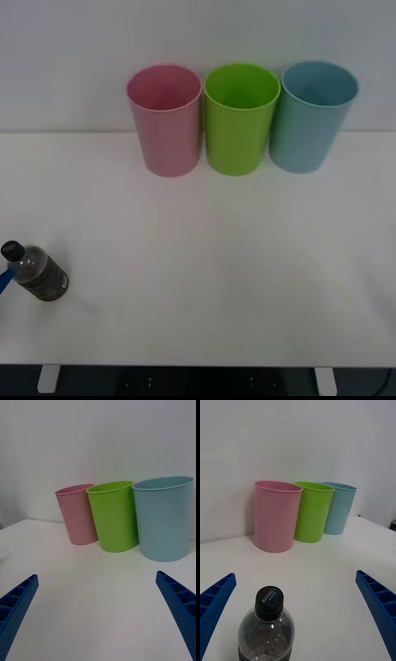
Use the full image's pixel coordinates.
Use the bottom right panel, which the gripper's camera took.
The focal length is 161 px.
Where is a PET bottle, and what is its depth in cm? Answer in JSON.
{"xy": [266, 628], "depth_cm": 17.2}
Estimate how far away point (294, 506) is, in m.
0.528
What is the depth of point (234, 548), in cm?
56.4
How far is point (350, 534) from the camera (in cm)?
81.1
